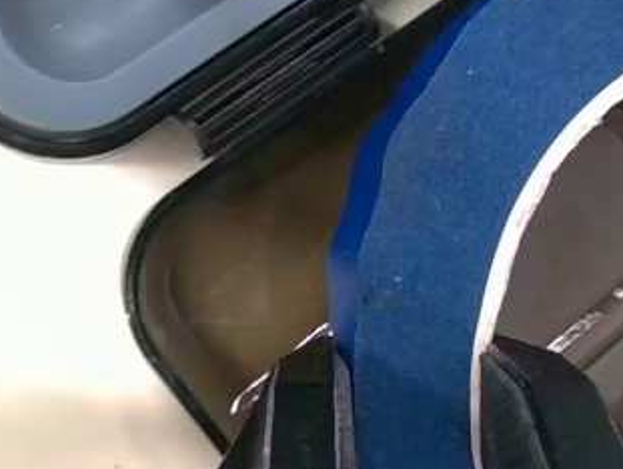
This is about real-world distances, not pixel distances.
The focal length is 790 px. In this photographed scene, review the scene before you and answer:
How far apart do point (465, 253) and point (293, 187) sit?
30 millimetres

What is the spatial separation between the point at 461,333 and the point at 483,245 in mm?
11

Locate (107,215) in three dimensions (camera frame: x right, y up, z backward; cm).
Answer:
(-2.7, 0.2, -10.3)

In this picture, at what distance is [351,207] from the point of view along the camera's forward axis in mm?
97

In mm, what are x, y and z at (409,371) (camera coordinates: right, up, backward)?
(11, -16, -91)

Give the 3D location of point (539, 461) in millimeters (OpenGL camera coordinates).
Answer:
(21, -21, -71)

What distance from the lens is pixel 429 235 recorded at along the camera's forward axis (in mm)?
91

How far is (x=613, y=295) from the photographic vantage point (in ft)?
0.424

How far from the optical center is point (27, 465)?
4.14 inches

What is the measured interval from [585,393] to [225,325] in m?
0.050

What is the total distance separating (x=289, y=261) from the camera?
0.112m

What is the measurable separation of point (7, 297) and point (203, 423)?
3.1 centimetres

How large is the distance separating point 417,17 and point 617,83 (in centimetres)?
3.0

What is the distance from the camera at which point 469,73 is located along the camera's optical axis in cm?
9.5

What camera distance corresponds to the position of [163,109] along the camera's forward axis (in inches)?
3.99

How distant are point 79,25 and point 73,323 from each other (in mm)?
38

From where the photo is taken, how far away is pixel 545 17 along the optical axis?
9.8 centimetres

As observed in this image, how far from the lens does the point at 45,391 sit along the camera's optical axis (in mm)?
104
